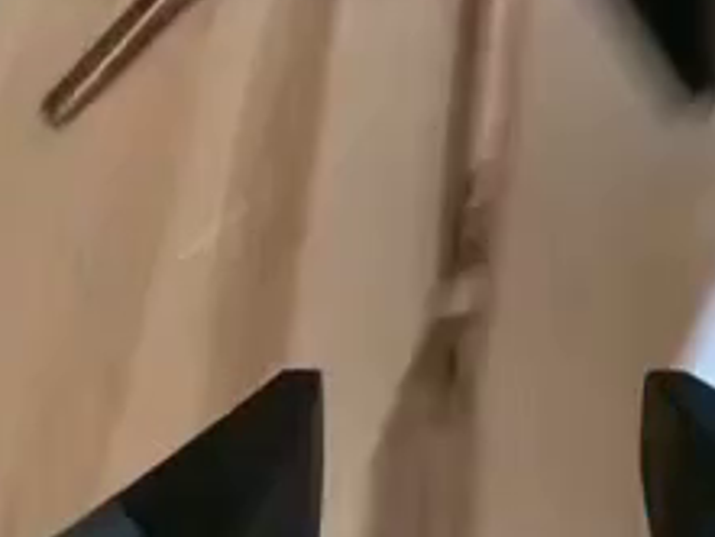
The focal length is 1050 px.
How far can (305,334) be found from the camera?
0.827 ft

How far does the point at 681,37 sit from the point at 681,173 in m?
0.04

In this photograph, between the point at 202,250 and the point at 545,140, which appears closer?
the point at 545,140

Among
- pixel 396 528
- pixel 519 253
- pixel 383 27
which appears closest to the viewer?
pixel 396 528

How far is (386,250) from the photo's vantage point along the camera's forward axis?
0.26 metres

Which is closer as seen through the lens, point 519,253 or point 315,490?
point 315,490

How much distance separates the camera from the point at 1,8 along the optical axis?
0.43m

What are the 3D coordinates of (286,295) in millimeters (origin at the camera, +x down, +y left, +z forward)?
(7, 18, 263)

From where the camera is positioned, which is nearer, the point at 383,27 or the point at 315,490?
the point at 315,490

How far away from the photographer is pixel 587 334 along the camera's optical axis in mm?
219

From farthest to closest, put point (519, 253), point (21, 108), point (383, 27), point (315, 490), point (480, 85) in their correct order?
point (21, 108)
point (383, 27)
point (480, 85)
point (519, 253)
point (315, 490)

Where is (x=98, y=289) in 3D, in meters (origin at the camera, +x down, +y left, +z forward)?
(0.006, 0.072, 0.295)

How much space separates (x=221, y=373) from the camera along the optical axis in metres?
0.26

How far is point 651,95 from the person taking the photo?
0.820 ft

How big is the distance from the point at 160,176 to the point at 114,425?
0.277ft

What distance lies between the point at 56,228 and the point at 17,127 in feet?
0.21

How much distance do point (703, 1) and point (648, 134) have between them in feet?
0.17

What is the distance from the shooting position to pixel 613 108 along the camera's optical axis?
253mm

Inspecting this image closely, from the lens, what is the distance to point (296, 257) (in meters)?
0.27

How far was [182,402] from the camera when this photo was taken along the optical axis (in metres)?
0.26

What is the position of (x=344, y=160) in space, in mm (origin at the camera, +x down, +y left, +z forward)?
(-30, 3, 283)

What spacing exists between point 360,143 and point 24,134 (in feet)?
0.46
